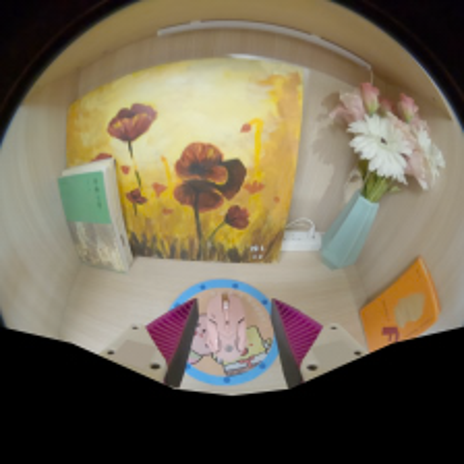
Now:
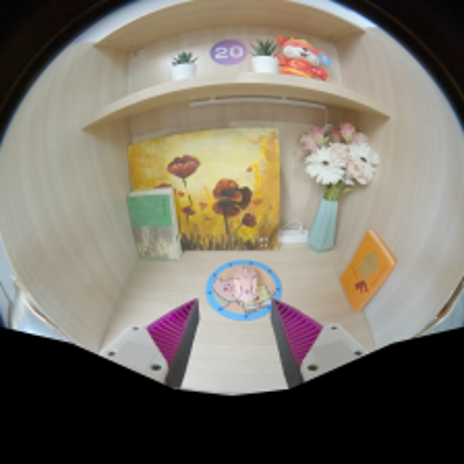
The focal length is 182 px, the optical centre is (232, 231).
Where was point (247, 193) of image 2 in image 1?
[238, 171]
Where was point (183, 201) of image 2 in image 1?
[128, 182]
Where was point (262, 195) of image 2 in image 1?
[263, 177]
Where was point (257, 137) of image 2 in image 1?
[267, 76]
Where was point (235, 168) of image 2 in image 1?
[219, 125]
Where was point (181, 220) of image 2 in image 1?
[127, 212]
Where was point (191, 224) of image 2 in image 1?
[142, 219]
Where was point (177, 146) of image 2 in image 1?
[125, 91]
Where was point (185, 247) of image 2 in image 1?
[136, 252]
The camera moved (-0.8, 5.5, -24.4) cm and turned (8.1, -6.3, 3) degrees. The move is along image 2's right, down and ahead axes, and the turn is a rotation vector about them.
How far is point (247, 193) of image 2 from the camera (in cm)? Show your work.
In image 1: (238, 171)
Lens distortion: small
Without the rotation = (238, 171) rotated by (-8.1, 6.3, -3) degrees = (255, 197)
Shift in x = 255 - 247 = 8 px, too small to triangulate
Depth: about 54.0 cm
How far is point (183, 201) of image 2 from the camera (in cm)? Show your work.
In image 1: (128, 182)
Lens distortion: too large to triangulate
Depth: about 56.8 cm
